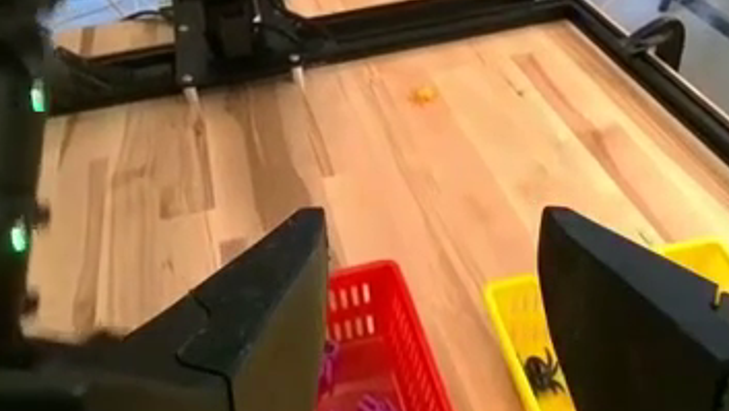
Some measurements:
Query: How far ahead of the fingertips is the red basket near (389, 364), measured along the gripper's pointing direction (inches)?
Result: 9.2in.
